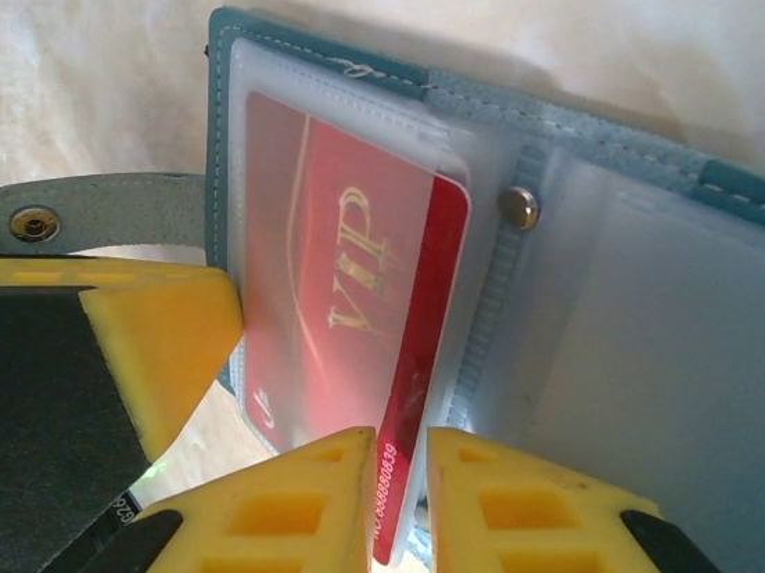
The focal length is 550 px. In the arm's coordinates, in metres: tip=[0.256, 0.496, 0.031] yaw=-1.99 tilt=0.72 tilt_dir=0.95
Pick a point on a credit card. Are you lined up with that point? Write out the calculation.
Credit card: pixel (351, 338)
Spot straight below the gripper: (415, 443)
Gap right in the picture ≈ -0.015 m
Gap up in the picture ≈ 0.015 m
Picture right, in the arm's axes = (cos(yaw), sin(yaw)) = (cos(-1.99), sin(-1.99)) = (-0.407, -0.913)
Picture up, in the arm's axes = (-sin(yaw), cos(yaw)) = (0.913, -0.407)
Move = gap right · picture right + gap up · picture up = -0.015 · (-0.407, -0.913) + 0.015 · (0.913, -0.407) = (0.020, 0.008) m
Target = tip + move = (0.256, 0.496) + (0.020, 0.008) = (0.276, 0.504) m
Length of the move = √(0.020² + 0.008²) = 0.022 m
Lined up (within 0.02 m)? 0.022 ≥ 0.02, so no
